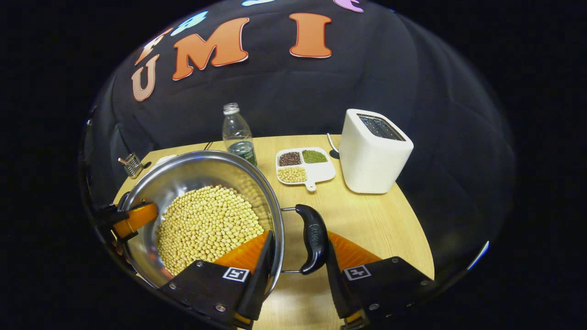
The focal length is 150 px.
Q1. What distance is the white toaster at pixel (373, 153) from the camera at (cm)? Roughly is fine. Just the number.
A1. 25

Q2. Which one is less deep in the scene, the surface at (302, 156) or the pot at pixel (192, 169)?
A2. pot at pixel (192, 169)

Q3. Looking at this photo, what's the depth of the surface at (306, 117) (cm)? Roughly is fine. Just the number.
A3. 60

